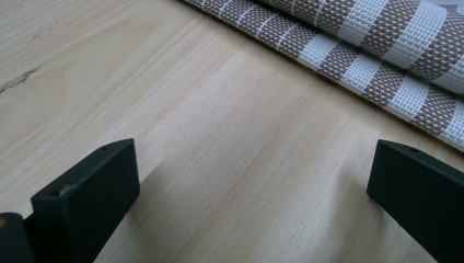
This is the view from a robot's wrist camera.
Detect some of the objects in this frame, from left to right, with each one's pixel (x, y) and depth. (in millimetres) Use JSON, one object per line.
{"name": "rolled brown woven placemat", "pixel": [425, 38], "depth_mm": 97}
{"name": "rolled brown woven placemat", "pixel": [433, 110], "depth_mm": 102}

